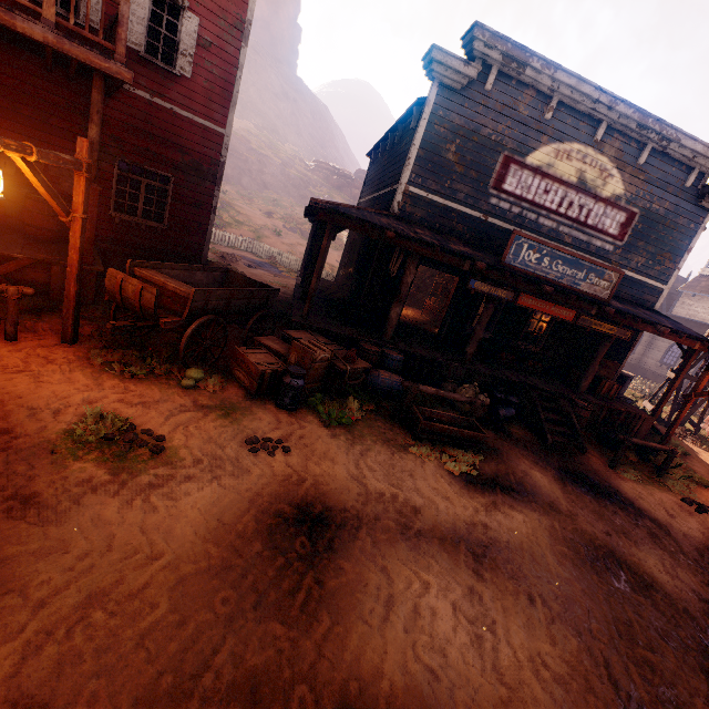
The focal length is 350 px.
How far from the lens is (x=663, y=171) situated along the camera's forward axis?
1076 centimetres

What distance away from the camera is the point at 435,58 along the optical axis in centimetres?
871

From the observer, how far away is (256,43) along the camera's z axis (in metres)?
64.2

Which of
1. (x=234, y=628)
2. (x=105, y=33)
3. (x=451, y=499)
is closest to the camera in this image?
(x=234, y=628)

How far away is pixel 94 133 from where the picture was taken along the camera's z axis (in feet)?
22.9

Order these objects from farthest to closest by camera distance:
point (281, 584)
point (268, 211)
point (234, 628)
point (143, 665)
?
point (268, 211) → point (281, 584) → point (234, 628) → point (143, 665)

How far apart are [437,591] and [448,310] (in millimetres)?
8777

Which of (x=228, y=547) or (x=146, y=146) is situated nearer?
(x=228, y=547)

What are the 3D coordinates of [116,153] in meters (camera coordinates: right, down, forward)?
(-6.28, -5.32, 9.38)

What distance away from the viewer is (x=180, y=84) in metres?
9.55

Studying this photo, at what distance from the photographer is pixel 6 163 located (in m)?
8.27

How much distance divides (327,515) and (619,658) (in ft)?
11.6

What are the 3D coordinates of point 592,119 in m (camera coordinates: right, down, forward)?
(6.69, -6.63, 9.98)

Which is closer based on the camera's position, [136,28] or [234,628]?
[234,628]

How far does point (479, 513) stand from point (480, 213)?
27.7 ft

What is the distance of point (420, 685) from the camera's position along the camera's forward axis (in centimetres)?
299

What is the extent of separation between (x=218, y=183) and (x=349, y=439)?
9314mm

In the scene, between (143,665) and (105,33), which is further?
(105,33)

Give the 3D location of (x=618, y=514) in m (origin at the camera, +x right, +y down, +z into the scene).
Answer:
(5.13, 3.11, 6.88)

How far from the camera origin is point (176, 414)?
5426 millimetres

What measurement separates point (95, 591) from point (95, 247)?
1013cm

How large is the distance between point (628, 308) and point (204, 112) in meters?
13.5

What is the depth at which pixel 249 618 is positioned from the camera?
10.0ft
